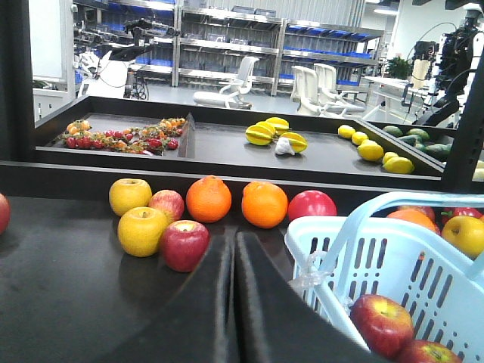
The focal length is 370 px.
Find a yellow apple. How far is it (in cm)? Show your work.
Pixel: (130, 193)
Edges: (109, 201), (149, 186)
Size in the image = √((149 − 109)² + (201 − 186)²) = 43 px
Physical size ≈ 7.8 cm
Depth = focal length × physical size ÷ size in the image = 370 × 7.8 ÷ 43 = 67.1 cm
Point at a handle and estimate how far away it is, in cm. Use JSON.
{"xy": [394, 198], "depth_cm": 31.2}
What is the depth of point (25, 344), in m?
0.423
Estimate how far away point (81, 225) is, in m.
0.690
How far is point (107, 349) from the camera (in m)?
0.430
